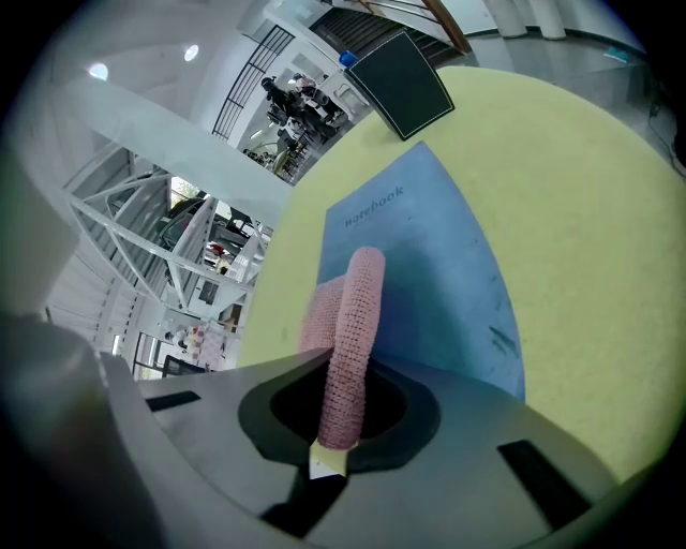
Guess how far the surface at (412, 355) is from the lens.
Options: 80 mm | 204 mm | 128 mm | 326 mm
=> 80 mm
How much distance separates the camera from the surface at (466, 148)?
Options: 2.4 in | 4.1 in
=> 4.1 in
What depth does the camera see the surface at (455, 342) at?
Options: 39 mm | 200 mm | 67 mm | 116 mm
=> 67 mm
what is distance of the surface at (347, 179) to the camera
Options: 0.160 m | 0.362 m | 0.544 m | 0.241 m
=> 0.241 m
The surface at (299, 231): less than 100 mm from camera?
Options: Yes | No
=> No
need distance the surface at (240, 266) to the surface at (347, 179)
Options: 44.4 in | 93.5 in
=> 44.4 in
